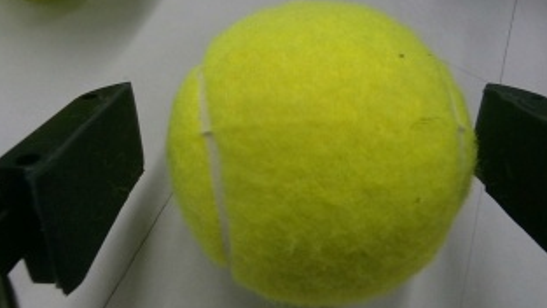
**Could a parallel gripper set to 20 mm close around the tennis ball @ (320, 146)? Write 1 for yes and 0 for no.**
0

